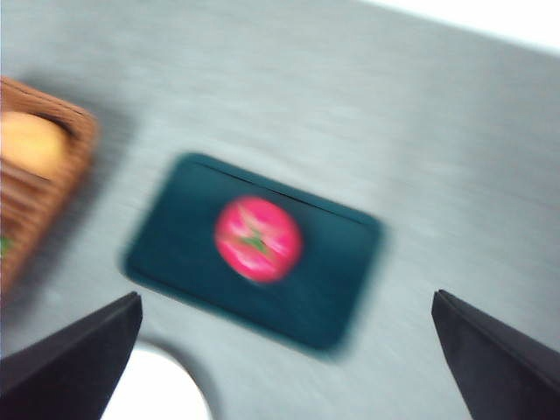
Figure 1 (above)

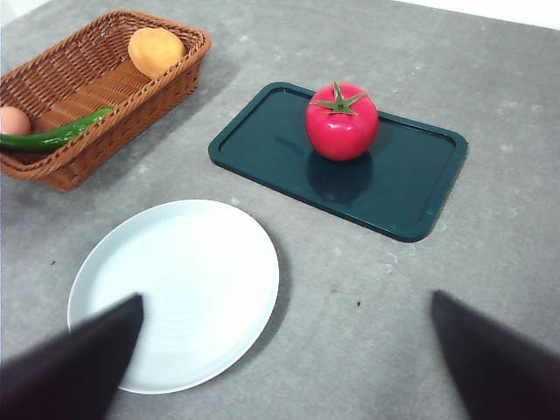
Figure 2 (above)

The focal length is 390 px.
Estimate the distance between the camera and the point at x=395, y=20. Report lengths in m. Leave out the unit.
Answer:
0.623
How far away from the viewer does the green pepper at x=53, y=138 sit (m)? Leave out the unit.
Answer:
0.451
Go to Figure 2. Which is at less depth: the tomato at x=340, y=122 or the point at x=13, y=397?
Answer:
point at x=13, y=397
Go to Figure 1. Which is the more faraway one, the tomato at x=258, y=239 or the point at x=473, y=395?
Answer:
tomato at x=258, y=239
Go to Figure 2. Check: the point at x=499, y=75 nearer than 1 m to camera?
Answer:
Yes.
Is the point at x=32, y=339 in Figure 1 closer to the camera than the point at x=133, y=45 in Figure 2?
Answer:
Yes.
